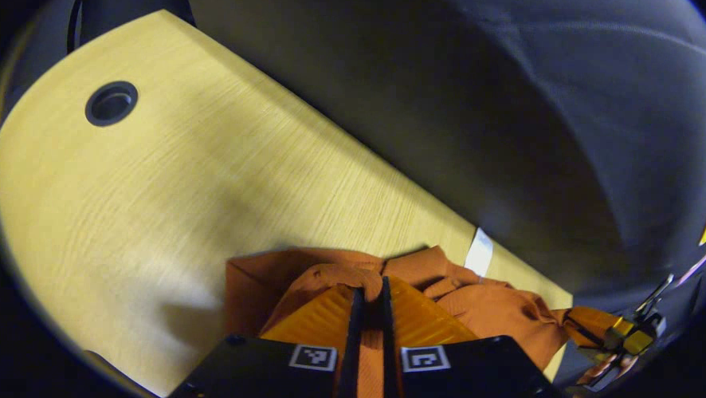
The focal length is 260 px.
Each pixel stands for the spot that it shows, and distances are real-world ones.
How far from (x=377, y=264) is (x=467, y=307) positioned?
116 millimetres

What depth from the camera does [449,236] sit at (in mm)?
276

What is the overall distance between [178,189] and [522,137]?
9.62 inches

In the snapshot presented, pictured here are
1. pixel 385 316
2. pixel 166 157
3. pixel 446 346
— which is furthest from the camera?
pixel 166 157

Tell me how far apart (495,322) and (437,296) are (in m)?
0.102

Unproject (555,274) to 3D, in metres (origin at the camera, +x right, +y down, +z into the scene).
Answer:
(0.366, 0.176, 0.343)

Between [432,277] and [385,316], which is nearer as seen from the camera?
[385,316]

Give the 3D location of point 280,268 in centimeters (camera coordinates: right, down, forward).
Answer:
(-5.1, 5.6, 17.0)

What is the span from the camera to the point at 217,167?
0.597 ft

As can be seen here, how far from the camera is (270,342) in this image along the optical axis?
6.9 cm

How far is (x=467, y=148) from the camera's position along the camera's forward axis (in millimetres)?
175

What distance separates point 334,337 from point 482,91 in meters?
0.154

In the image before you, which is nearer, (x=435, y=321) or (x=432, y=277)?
(x=435, y=321)

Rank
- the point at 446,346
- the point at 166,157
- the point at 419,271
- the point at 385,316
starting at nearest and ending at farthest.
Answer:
1. the point at 446,346
2. the point at 385,316
3. the point at 166,157
4. the point at 419,271

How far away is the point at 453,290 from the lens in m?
0.223

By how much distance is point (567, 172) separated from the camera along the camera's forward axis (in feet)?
0.451

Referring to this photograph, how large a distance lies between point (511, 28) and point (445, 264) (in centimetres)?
22.2

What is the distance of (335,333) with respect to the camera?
84 millimetres

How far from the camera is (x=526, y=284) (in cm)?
33.1

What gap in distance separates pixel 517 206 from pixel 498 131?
114mm

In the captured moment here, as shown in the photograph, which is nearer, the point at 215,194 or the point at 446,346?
the point at 446,346

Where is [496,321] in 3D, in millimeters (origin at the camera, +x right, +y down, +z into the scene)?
(156, 166, 228)

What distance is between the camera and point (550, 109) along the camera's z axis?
103mm
